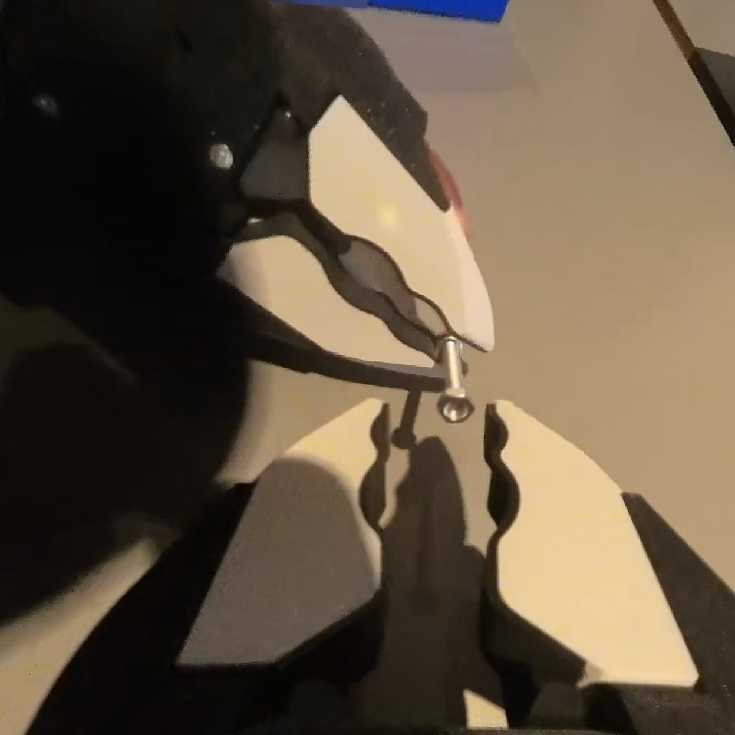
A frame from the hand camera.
1. Let me know the depth of the point at (215, 22). Reply in plain English.
From the look of it, the point at (215, 22) is 13.0 cm from the camera.
2. Tell me how far into the scene the point at (216, 101) sits, measured from the camera. Reply in plain English.
Measured from the camera, the point at (216, 101) is 13.9 cm away.
3. Which is more close to camera, the point at (232, 240) or the point at (137, 364)? Reply in plain English.
Comparing the point at (232, 240) and the point at (137, 364), the smaller distance from the camera belongs to the point at (232, 240).
